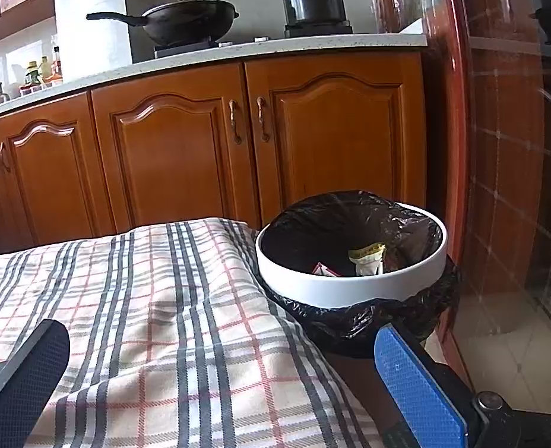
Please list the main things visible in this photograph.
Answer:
Lined bin, checked cloth, wooden cabinets, countertop, black pan, gripper fingers
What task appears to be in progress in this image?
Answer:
Possibly disposing of rubbish in a bin
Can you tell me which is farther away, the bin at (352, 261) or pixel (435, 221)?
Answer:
the bin at (352, 261)
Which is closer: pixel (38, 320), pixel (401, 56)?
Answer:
pixel (38, 320)
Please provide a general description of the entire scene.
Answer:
The photograph shows a kitchen with reddish-brown wooden cabinets beneath a pale countertop, on which a black pan is visible. In front of the cabinets are a surface covered with a checked cloth and a bin with a white rim and a black plastic liner, containing a few pieces of rubbish. Two gripper fingers with blue inner surfaces extend into the lower part of the view.
